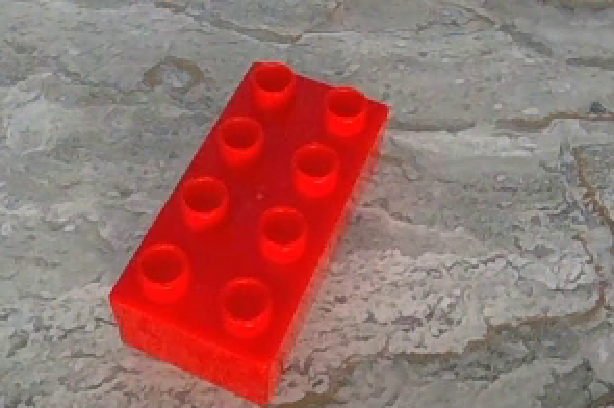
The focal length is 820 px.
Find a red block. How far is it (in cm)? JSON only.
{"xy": [213, 292], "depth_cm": 14.5}
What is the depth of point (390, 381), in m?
0.155
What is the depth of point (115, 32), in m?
0.211
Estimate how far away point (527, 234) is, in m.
0.174
